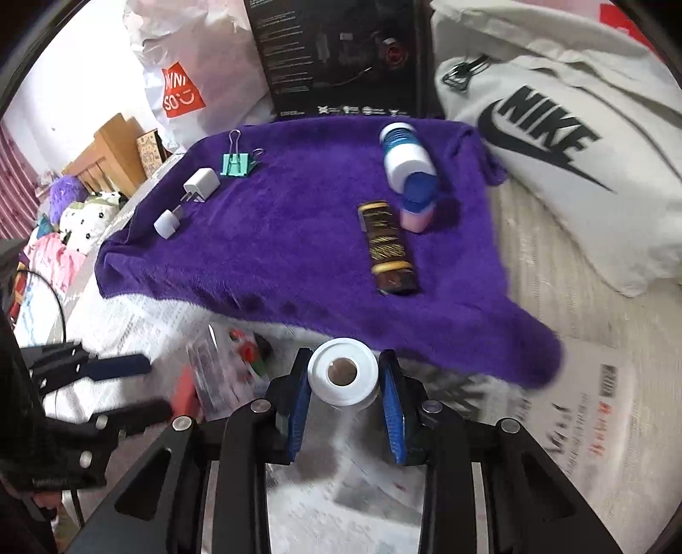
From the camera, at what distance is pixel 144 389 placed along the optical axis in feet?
0.466

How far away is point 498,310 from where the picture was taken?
0.100 metres

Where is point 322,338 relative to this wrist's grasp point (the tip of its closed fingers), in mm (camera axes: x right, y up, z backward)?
(-15, 9, -18)

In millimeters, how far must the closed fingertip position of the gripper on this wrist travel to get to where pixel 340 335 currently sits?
15

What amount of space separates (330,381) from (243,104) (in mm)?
380

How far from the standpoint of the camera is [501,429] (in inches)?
2.46

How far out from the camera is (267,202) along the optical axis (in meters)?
0.214

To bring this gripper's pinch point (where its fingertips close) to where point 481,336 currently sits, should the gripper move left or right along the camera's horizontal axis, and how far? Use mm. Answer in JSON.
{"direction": "right", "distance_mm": 61}

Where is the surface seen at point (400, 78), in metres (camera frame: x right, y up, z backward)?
(0.061, 0.240, -0.222)

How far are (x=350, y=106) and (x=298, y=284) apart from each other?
0.917ft

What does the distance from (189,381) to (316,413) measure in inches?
3.19

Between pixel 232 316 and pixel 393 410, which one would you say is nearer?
pixel 393 410

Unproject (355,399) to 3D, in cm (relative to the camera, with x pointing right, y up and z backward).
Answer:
(0.3, -4.3, -9.6)

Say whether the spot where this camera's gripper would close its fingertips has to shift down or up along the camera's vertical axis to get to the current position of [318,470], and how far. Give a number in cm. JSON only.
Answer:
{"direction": "down", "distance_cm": 5.5}

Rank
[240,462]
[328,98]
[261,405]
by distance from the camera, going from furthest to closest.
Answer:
[328,98], [261,405], [240,462]

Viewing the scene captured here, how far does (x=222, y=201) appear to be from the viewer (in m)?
0.229

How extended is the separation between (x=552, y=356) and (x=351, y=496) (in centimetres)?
12.3

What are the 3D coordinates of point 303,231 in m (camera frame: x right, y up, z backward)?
(-0.032, 0.043, -0.188)

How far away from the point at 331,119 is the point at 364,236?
0.495ft

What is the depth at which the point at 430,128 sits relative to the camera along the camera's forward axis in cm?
20.3

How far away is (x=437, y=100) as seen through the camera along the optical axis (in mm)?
242

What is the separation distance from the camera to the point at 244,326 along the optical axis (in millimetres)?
158

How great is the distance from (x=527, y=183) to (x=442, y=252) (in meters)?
0.123

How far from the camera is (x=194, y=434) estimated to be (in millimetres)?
63

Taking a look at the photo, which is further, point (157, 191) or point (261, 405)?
point (157, 191)

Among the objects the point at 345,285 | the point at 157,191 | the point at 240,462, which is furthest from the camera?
the point at 157,191

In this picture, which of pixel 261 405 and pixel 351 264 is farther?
pixel 351 264
